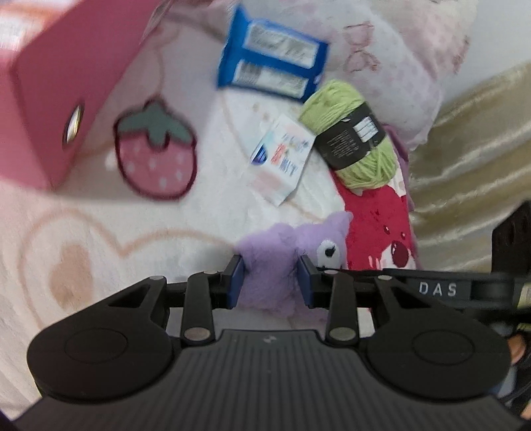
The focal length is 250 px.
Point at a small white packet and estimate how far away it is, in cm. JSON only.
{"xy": [279, 157], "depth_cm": 19.8}
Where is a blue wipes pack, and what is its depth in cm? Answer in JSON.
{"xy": [266, 56], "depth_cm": 21.0}
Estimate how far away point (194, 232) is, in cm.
15.4
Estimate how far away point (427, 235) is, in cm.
57.3
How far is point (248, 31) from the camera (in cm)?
18.5
